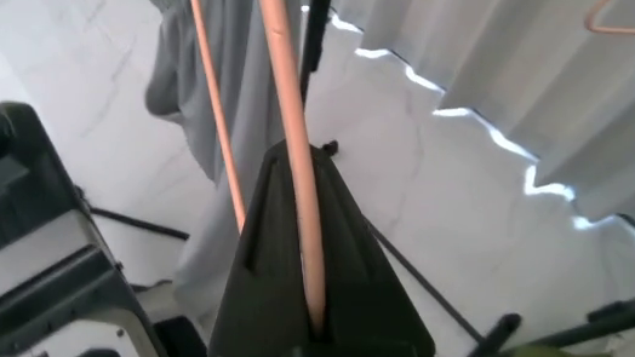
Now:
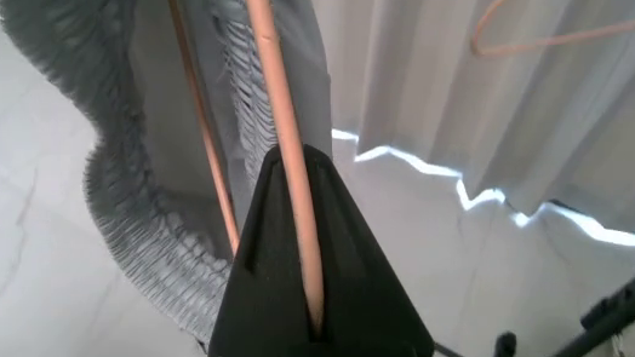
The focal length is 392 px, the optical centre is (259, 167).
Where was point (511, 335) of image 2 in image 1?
[518, 317]
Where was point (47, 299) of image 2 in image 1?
[123, 149]
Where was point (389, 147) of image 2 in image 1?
[472, 111]
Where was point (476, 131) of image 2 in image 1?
[573, 120]
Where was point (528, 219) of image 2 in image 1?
[589, 225]
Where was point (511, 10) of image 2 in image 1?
out of view
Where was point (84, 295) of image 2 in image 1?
[152, 156]
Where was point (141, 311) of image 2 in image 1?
[195, 184]
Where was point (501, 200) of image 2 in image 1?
[568, 198]
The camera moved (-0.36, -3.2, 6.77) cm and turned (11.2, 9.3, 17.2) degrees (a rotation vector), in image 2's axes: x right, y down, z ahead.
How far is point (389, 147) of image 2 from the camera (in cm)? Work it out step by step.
Match in image 1: (472, 111)
Lens distortion: small
With the camera's turn undone = (472, 111) rotated by (-11.2, -9.3, -17.2) degrees = (380, 142)
Disparity in x = 380 - 389 = -9 px, too small to triangulate
Estimated depth ≈ 152.8 cm
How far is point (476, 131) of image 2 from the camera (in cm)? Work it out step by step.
Match in image 1: (573, 120)
Lens distortion: too large to triangulate
Estimated depth ≈ 128.8 cm
